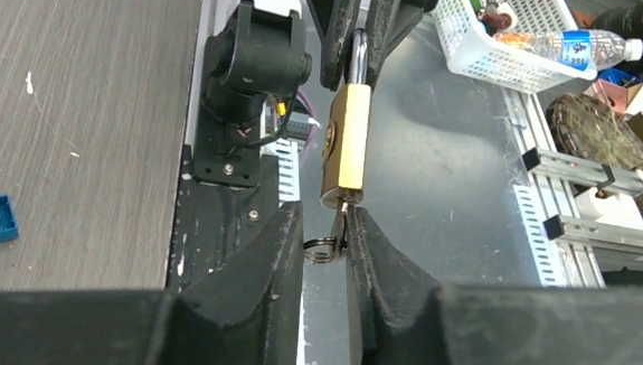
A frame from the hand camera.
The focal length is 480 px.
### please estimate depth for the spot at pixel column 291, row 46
That's 44.0 cm.

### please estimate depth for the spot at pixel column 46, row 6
That's 51.8 cm.

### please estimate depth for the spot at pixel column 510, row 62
That's 72.0 cm.

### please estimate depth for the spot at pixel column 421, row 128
That's 67.7 cm.

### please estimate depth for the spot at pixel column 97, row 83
That's 50.1 cm.

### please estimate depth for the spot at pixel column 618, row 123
That's 122.5 cm.

